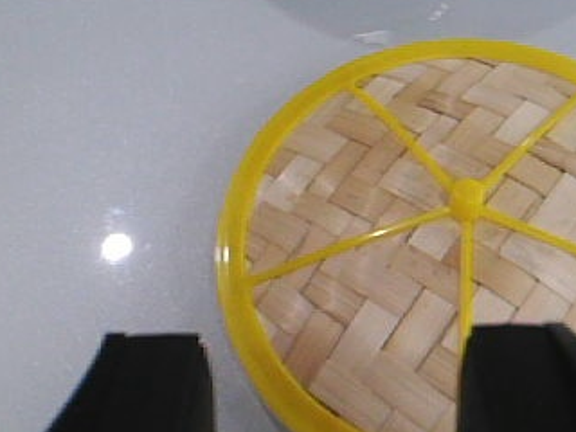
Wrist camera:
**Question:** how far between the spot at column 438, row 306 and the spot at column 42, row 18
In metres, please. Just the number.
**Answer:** 0.289

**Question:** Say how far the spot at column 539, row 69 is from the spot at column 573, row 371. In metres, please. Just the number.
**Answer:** 0.347

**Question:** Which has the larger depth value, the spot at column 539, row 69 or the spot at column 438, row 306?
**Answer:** spot at column 539, row 69

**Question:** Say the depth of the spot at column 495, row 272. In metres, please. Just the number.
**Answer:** 0.358

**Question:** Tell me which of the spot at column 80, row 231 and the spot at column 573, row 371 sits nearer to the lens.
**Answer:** spot at column 573, row 371

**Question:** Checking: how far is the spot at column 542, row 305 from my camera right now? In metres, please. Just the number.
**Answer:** 0.352

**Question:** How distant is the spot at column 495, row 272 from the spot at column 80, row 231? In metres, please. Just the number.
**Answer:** 0.199

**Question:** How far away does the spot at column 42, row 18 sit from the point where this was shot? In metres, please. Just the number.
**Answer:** 0.504

